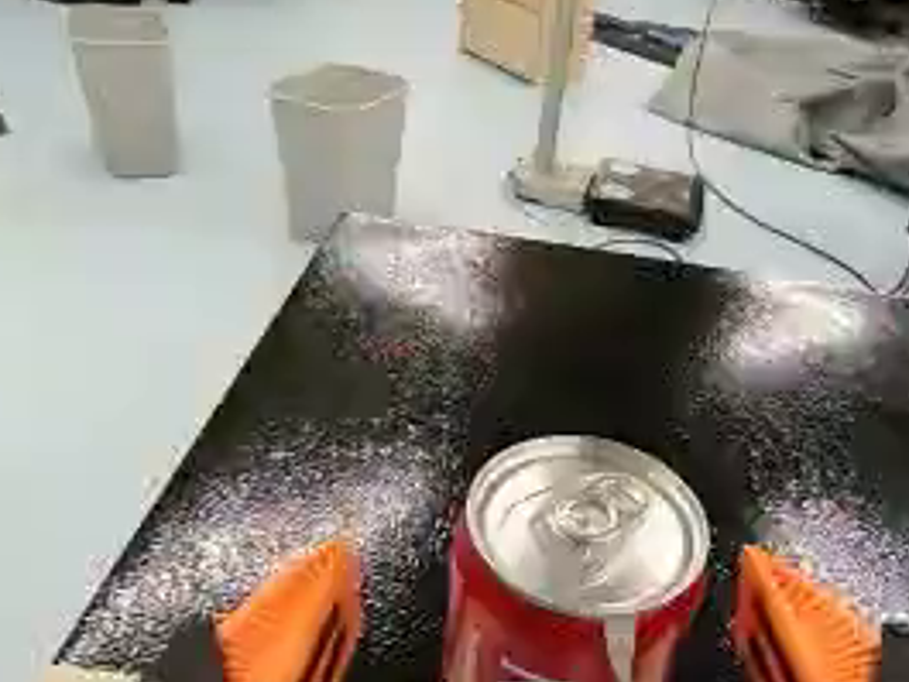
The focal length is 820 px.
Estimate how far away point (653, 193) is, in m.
2.492
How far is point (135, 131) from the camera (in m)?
2.193
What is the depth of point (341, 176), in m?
2.021
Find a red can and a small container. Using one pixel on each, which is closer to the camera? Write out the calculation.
Red can: pixel (574, 673), depth ≈ 18.4 cm
Small container: pixel (125, 63), depth ≈ 208.5 cm
Depths: 18.4 < 208.5
Closer to the camera: red can
